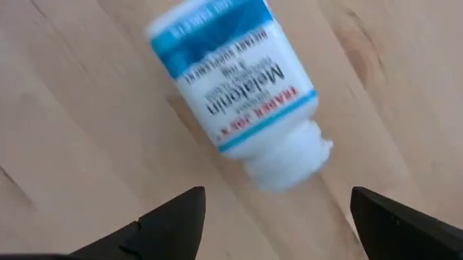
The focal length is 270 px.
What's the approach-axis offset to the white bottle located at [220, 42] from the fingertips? 0.9cm
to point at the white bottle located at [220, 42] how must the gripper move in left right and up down left 2.4cm, up 5.8cm
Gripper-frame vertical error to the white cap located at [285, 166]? up 1.2cm
